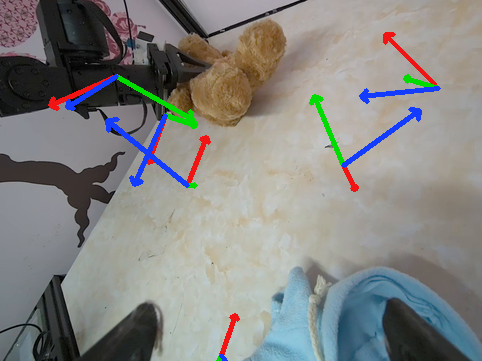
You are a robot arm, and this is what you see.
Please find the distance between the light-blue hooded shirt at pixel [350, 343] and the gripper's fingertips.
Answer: The separation between the fingertips and the light-blue hooded shirt at pixel [350, 343] measures 129 millimeters.
